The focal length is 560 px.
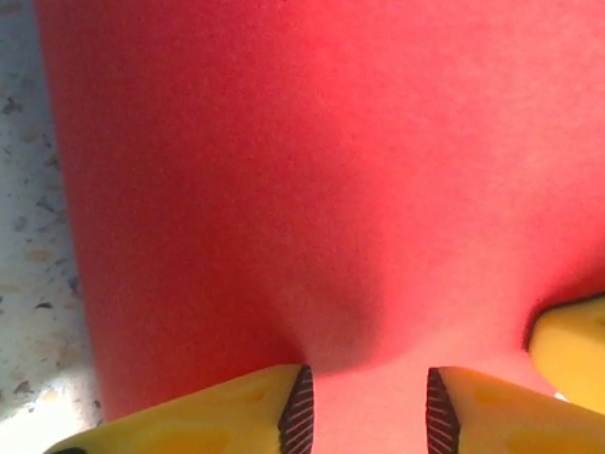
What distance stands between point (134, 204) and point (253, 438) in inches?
1.46

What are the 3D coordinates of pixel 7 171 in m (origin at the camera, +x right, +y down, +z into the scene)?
(-0.044, -0.008, 0.088)

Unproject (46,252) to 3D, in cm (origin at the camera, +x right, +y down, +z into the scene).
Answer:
(-4.1, 0.4, 9.5)

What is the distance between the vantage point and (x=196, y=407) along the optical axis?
0.076 meters

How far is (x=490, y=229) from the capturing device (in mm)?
89

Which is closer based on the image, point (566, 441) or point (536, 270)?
point (566, 441)

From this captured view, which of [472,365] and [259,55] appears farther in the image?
[472,365]

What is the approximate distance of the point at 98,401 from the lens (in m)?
0.108

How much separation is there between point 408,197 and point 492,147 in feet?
0.048

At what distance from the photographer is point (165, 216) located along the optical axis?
84 millimetres

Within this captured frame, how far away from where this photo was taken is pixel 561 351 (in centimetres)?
10.2

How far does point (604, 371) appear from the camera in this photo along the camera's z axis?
96 millimetres

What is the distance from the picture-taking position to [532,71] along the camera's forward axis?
73 millimetres

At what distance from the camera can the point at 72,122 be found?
7.8 cm

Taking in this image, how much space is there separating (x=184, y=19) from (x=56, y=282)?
0.051 metres

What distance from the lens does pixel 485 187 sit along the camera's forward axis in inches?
3.30

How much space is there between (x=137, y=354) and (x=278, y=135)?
4.6 centimetres

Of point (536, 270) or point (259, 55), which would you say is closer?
point (259, 55)

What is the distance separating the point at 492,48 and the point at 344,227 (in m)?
0.034

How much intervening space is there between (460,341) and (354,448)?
0.105 ft

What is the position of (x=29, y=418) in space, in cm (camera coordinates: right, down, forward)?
(-4.5, 3.2, 10.1)
